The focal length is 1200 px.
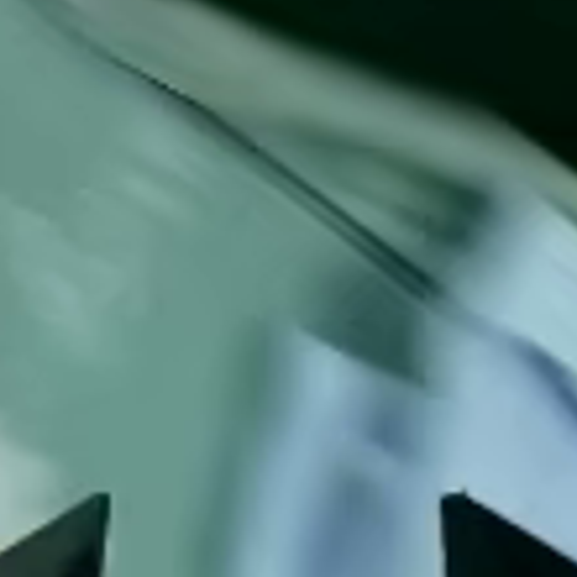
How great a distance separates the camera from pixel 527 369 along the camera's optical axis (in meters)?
0.40

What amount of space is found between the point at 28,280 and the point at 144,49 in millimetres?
86

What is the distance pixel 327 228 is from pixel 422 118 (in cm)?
4.8

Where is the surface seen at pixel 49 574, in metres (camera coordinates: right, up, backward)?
(-0.031, -0.038, -0.157)

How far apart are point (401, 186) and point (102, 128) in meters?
0.10

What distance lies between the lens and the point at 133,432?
40.2 centimetres

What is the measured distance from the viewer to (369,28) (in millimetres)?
392

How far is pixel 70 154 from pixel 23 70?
32 mm

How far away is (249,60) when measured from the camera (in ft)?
1.31

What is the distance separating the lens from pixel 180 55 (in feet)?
1.31

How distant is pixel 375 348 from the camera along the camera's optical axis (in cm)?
40.3

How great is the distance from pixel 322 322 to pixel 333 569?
0.272ft

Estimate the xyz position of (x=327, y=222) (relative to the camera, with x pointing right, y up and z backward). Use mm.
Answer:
(13, 22, -402)

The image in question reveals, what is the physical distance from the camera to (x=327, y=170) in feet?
1.32

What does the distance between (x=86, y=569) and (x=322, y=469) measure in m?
0.23

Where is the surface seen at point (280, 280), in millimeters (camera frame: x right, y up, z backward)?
(-3, 3, -402)

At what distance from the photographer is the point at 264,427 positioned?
0.40m

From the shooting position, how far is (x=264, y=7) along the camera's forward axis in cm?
39.5
